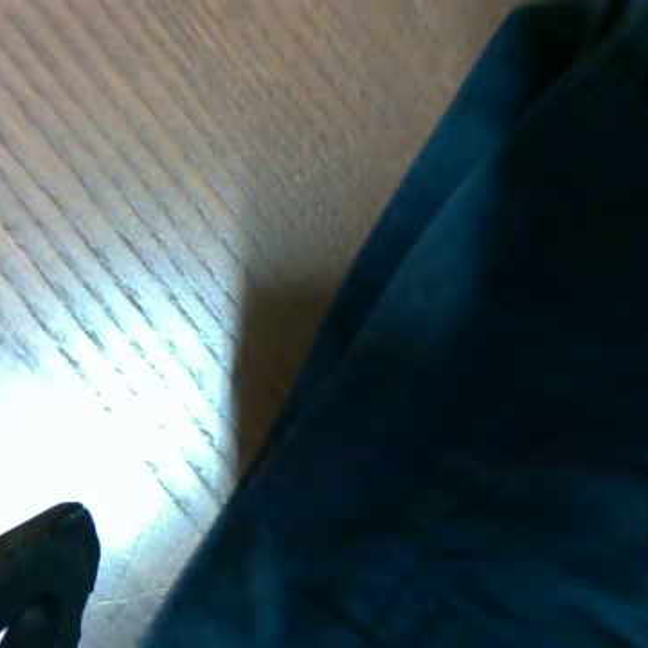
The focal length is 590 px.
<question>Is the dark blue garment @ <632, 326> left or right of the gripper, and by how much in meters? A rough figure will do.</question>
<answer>right: 0.07 m</answer>
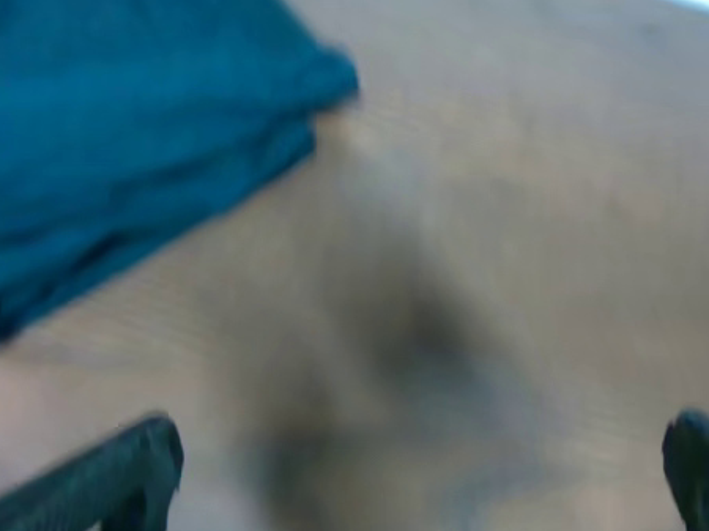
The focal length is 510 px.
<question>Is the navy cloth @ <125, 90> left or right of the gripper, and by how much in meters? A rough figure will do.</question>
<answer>left: 0.17 m</answer>
